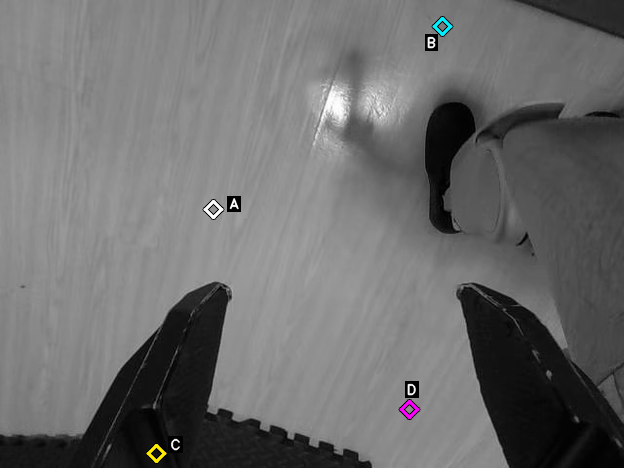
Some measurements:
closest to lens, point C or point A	Point C.
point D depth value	75 centimeters.
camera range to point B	52 centimeters.
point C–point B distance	58 centimeters.
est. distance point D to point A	51 centimeters.
